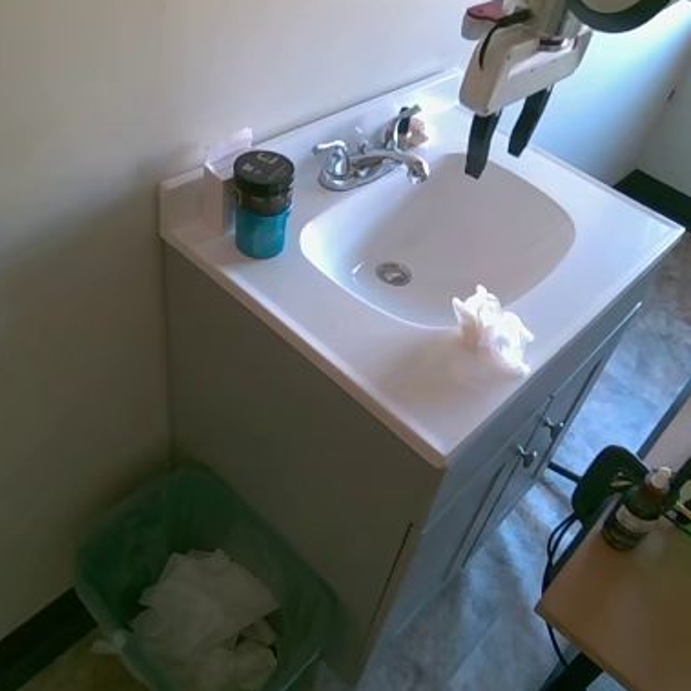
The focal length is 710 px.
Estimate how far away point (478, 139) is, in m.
0.788
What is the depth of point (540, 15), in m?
0.696
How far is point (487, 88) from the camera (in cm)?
70.4
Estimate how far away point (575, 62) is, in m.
0.817
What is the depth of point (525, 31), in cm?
71.2
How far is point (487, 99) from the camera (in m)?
0.711
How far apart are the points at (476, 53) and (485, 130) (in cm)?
9.6
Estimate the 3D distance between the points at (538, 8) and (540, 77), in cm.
9.3
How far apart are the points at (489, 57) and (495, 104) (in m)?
0.053
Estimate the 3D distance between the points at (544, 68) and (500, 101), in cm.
7.7
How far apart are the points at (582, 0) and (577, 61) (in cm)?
24.5
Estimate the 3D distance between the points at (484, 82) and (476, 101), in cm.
2.0
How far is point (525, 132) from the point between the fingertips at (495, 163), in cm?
5.2
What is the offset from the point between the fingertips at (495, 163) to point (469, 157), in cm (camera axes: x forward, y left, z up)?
-4.2, 3.8, -0.1
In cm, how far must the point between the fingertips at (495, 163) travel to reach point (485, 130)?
8.9
